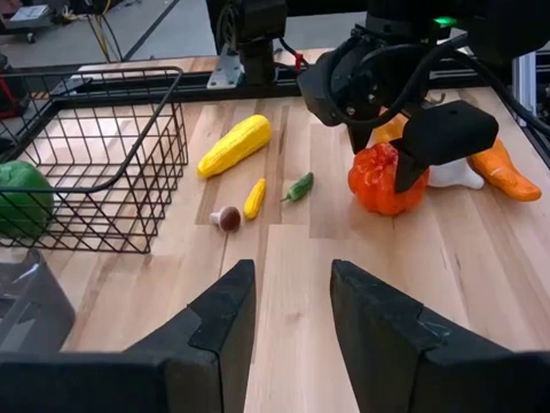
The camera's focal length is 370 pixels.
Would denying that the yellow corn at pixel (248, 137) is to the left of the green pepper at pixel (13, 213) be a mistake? no
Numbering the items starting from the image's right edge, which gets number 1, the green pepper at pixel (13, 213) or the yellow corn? the yellow corn
